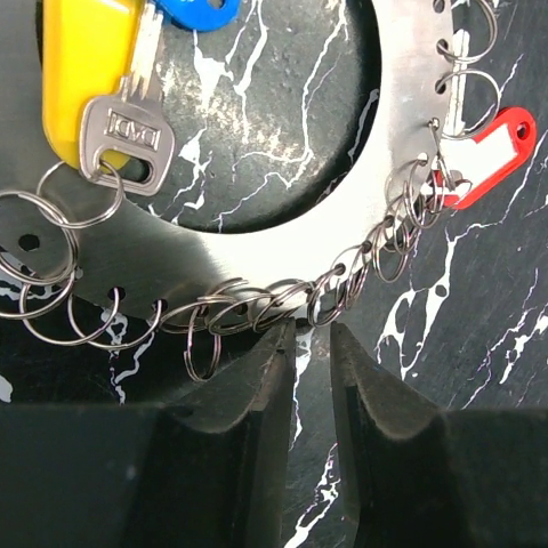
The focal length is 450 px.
How far is the yellow-headed key at (88,33) laterally from where the fingertips are?
(A) 0.045 m to the right
(B) 0.045 m to the left
(B) 0.045 m to the left
How far forward must the end effector still travel before its fingertips draw level with the yellow-headed key at (88,33) (m)?
0.014 m
